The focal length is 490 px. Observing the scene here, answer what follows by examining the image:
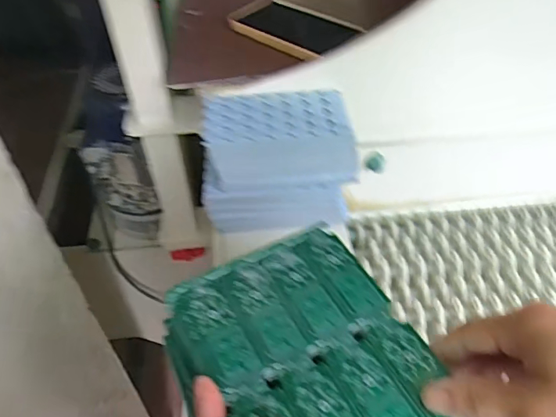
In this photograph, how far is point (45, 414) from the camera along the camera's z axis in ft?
2.164

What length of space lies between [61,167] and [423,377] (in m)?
1.131

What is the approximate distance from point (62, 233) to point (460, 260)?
3.194ft

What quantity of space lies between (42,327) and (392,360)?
0.520 metres

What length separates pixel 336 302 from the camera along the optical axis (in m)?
0.318

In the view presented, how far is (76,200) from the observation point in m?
1.262

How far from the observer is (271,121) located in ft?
1.664

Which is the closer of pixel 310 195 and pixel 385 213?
pixel 310 195

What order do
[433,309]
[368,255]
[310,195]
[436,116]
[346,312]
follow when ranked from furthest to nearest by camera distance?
[436,116] → [368,255] → [433,309] → [310,195] → [346,312]

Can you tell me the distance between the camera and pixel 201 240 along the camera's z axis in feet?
2.559

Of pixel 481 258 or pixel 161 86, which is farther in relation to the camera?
pixel 481 258

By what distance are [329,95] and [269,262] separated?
262mm

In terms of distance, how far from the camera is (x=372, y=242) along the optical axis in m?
0.692

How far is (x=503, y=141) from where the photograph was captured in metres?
1.040

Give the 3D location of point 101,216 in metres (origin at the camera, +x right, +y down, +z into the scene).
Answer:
(-0.362, 0.016, 1.010)

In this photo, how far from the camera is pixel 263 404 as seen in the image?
273 millimetres

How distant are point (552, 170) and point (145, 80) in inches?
32.96

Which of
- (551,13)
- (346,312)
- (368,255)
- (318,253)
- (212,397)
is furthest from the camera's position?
(551,13)

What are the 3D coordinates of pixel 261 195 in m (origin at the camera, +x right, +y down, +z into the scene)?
(-0.018, -0.014, 0.530)

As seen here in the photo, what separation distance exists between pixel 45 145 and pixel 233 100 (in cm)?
126.2

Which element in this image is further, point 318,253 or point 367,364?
point 318,253

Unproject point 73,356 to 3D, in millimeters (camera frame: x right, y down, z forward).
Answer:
(-310, 224, 746)

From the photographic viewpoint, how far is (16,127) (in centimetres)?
165.5
